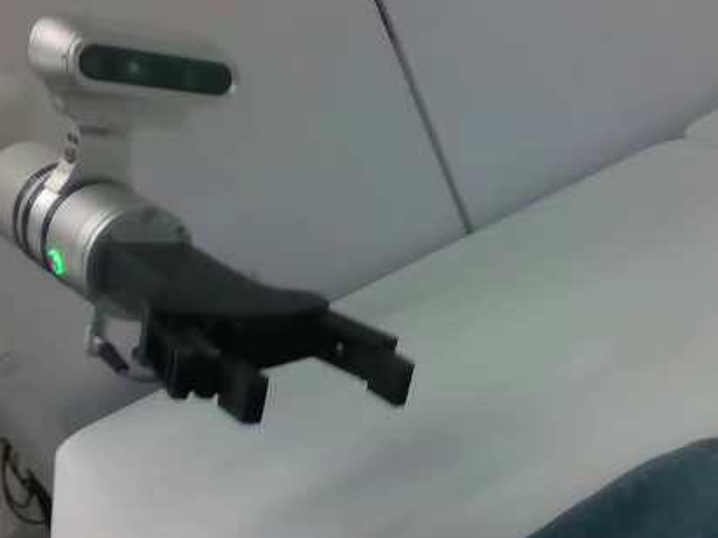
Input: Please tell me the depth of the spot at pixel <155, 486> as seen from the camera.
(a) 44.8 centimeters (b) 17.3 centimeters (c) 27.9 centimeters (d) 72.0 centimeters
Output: d
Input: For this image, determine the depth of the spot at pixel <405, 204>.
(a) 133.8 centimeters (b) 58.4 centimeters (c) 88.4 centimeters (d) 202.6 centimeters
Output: c
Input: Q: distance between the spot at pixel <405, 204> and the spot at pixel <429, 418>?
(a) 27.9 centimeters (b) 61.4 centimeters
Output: a
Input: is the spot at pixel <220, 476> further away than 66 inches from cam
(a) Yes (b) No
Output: b
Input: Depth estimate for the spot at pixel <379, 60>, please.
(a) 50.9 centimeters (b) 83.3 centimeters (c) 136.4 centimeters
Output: b
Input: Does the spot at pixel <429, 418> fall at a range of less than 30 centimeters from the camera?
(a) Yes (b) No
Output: b
